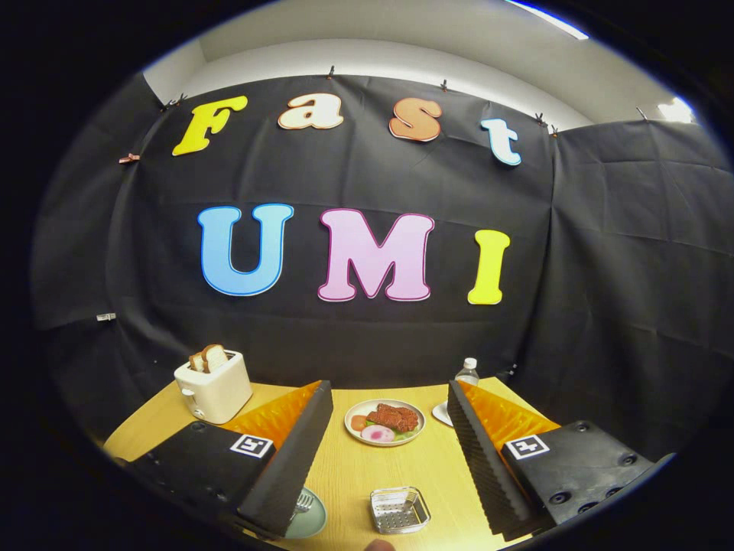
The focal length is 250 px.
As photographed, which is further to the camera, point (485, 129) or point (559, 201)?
point (559, 201)

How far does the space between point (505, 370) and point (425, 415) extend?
2.013 feet

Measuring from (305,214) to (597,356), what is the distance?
3.996 ft

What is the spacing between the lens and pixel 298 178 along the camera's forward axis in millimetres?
710

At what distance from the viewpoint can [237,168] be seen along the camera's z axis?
2.208ft

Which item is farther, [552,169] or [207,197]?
[552,169]

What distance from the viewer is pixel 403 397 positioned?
0.666 m

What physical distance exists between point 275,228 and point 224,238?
177 mm

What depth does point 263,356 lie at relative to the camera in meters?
0.754

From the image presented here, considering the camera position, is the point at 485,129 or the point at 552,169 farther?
the point at 552,169

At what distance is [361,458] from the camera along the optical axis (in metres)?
0.388

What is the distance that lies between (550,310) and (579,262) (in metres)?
0.279

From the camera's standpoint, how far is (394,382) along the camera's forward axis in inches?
32.95

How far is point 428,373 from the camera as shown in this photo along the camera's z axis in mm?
857

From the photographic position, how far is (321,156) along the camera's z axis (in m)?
0.711

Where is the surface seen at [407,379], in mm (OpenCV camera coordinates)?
(143, 439, 845)

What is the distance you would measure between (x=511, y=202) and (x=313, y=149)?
0.767m

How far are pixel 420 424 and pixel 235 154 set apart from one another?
1.054 metres

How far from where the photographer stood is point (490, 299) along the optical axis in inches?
34.18

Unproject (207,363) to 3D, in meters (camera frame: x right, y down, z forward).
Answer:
(-0.413, 0.243, 0.504)

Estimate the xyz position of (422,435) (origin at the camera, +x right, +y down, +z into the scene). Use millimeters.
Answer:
(117, 428, 463)
